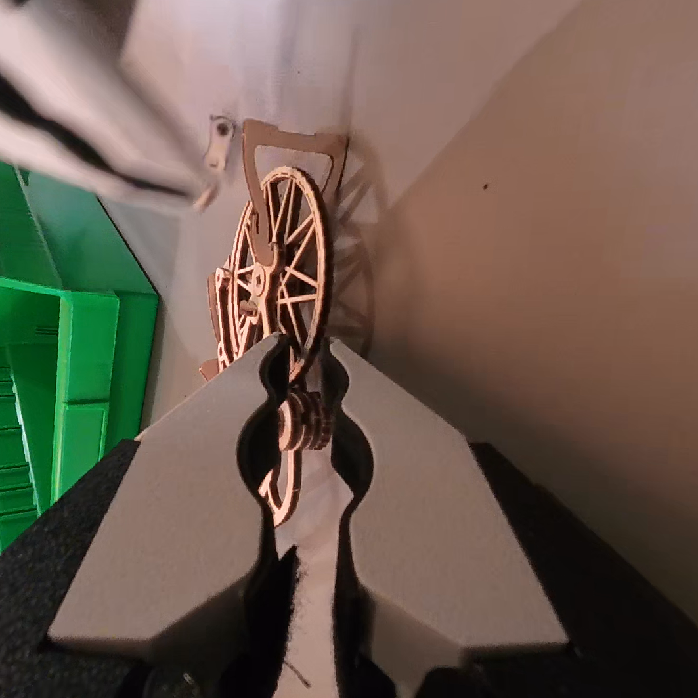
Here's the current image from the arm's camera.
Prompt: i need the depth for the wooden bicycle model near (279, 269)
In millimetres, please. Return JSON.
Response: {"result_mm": 154}

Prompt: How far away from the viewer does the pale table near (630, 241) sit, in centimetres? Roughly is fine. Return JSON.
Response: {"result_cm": 9}

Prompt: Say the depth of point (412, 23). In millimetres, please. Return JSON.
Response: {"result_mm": 136}

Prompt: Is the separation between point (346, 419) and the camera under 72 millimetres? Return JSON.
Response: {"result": false}

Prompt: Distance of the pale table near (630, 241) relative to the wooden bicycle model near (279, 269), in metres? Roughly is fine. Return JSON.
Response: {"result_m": 0.09}

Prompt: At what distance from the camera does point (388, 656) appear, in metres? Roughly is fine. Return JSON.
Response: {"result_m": 0.07}

